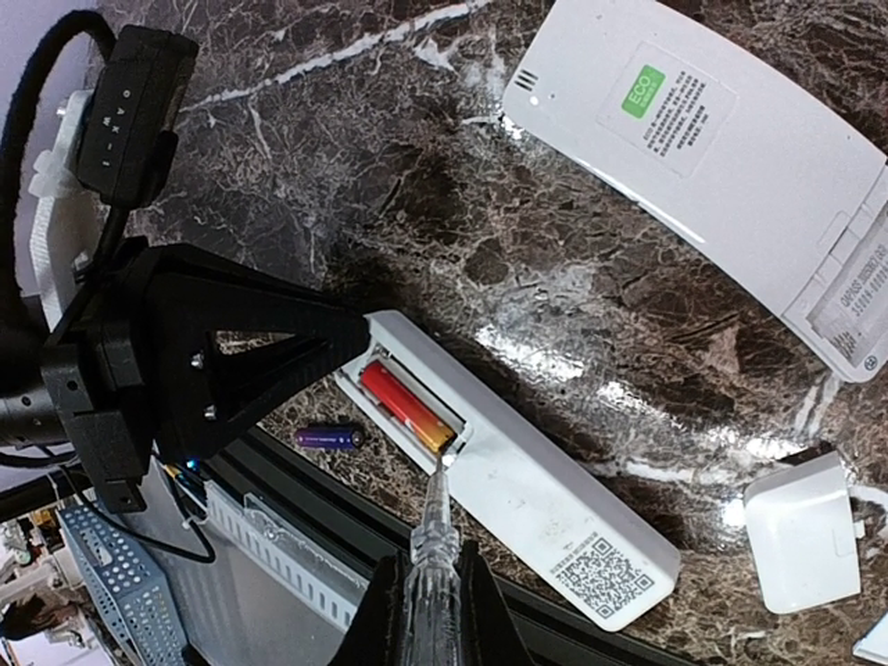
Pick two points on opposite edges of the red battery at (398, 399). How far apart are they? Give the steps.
Actual size ≈ 4.3 cm
Edges: (365, 368), (446, 444)
Size in pixels = √((446 - 365)² + (444 - 368)²) = 111 px
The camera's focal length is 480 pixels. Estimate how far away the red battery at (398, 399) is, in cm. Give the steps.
Depth = focal length · actual size / size in pixels = 480 · 4.3 / 111 = 18.6 cm
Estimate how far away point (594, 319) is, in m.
0.147
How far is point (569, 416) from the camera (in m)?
0.159
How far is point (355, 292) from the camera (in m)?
0.201
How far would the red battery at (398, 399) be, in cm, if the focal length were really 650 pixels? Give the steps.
Depth = focal length · actual size / size in pixels = 650 · 4.3 / 111 = 25.2 cm
